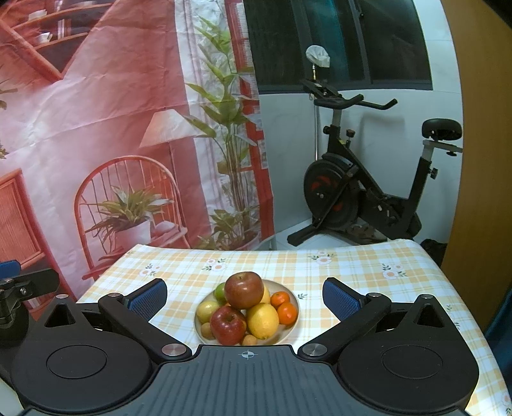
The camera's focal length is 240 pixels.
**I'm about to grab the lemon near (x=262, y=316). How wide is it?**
5.2cm.

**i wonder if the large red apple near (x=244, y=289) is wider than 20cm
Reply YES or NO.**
NO.

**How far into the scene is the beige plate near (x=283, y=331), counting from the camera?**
37.6cm.

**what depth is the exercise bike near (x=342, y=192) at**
132.5cm.

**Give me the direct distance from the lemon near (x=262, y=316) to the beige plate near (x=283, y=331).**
5.5cm.

